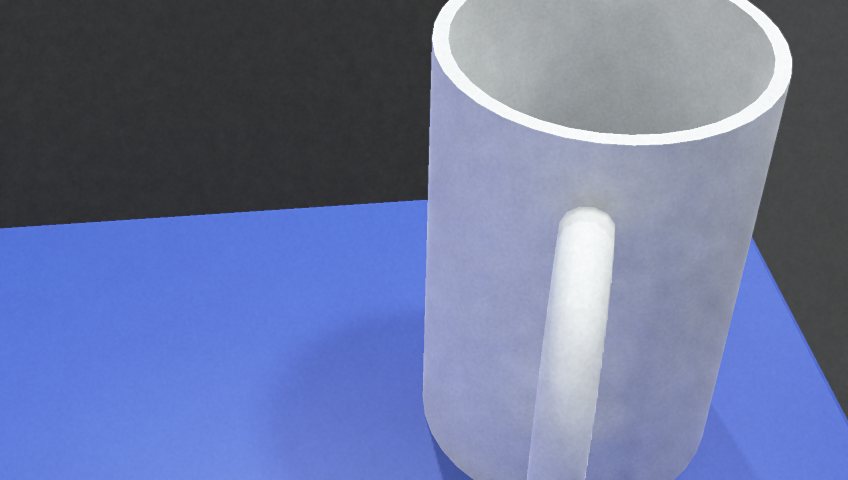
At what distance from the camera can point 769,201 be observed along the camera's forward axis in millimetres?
1544

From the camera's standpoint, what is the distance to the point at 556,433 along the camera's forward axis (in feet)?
0.660

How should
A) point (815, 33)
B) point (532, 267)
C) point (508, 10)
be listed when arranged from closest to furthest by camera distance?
point (532, 267) → point (508, 10) → point (815, 33)

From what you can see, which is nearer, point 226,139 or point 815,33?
point 226,139

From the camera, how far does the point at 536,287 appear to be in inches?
9.06

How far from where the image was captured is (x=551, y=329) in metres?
0.200

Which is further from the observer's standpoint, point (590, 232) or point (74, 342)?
point (74, 342)

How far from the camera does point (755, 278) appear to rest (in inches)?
12.92

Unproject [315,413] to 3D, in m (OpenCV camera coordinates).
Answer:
(-0.025, 0.040, 0.289)

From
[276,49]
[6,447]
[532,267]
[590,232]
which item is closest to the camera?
[590,232]

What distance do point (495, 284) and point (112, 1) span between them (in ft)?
1.093

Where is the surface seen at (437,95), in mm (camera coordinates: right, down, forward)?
(2, -27, 229)

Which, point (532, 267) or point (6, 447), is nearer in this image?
point (532, 267)

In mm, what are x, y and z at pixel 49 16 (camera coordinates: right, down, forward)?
(-156, -93, 517)

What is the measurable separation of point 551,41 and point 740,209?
2.40 inches

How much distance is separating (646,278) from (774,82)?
42mm

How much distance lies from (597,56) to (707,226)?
6.0cm

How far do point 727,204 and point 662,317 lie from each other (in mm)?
26

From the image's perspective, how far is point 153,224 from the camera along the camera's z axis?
1.117ft

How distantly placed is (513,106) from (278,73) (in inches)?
11.51

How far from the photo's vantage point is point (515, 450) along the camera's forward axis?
260 mm

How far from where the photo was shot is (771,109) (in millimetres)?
216

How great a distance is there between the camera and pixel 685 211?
217mm
